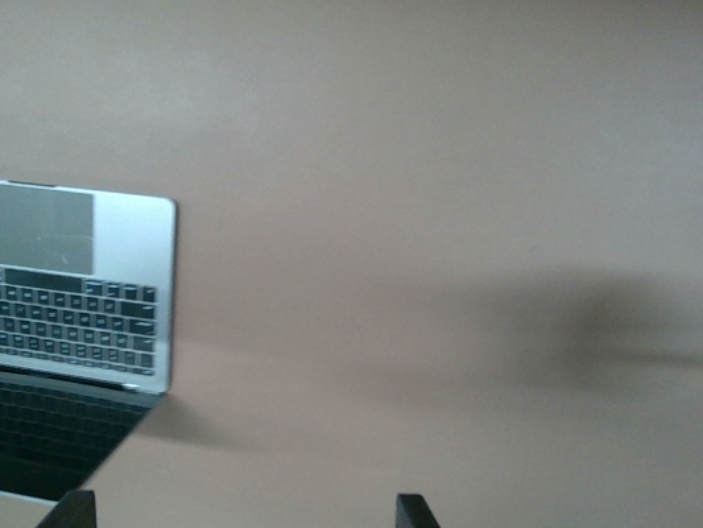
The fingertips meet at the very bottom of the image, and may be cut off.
The depth at the black keyboard seen at (86, 322) is 21.7 inches.
To center the black keyboard seen at (86, 322) on the tool axis, the gripper moves 7.9 inches left and 0.4 inches up.
